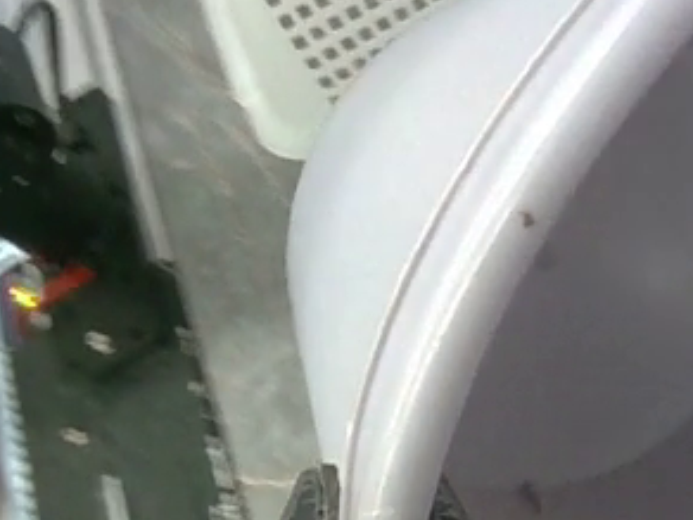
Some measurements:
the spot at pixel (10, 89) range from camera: 0.51 metres
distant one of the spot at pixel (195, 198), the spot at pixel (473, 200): The spot at pixel (195, 198)
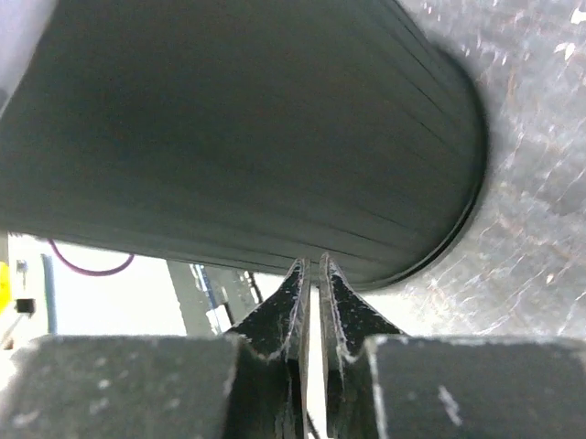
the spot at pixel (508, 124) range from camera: 0.28 metres
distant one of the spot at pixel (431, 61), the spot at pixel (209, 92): The spot at pixel (431, 61)
